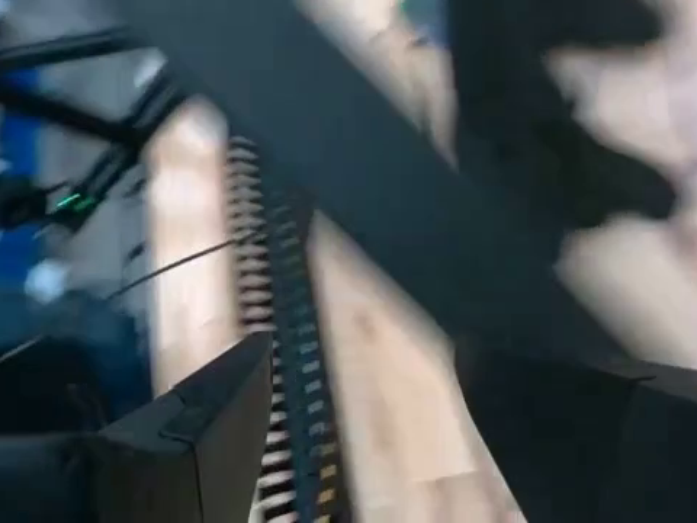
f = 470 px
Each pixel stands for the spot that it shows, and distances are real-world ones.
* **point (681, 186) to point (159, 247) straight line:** 21 in
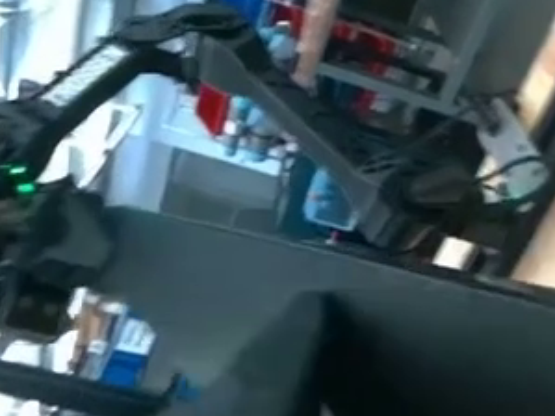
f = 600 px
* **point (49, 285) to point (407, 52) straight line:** 110 in
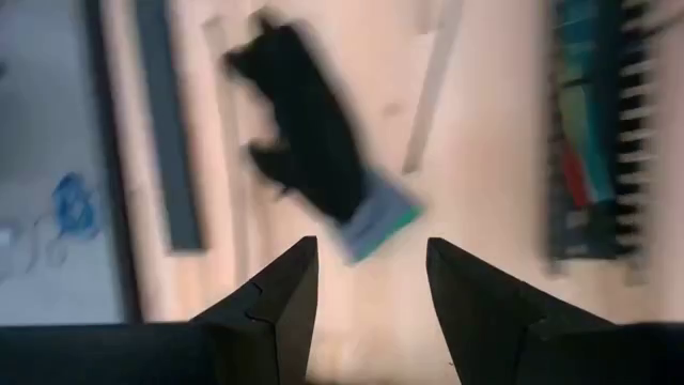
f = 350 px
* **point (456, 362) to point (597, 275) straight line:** 10 in
